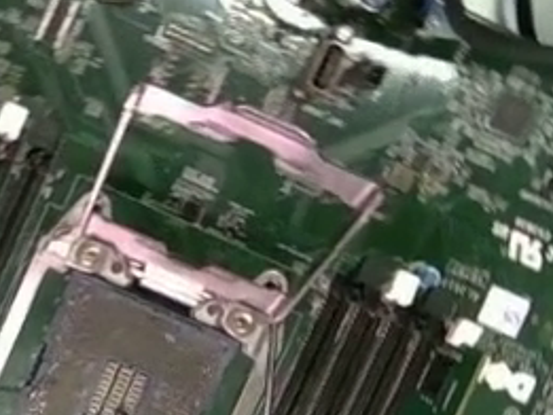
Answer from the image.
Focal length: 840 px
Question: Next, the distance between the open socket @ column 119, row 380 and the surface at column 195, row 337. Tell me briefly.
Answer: Estimated: 25 mm.

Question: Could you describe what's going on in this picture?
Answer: It's a tilted, slightly blurry close-up of a green computer circuit board. A metal frame with a pinkish sheen is raised above a square grey processor socket, with dark memory slots to the right. Small chips and other components are scattered over the rest of the board.

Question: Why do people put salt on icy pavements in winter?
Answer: Salt lowers the freezing point of water, which helps the ice melt and makes the pavement less slippery.

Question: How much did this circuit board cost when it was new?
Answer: Can't tell from the photo.

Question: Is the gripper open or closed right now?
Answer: I can't say for sure, because no gripper fingers are clearly visible in the photo.

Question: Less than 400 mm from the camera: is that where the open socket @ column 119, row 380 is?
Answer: yes

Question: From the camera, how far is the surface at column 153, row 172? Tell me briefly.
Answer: That's 240 mm.

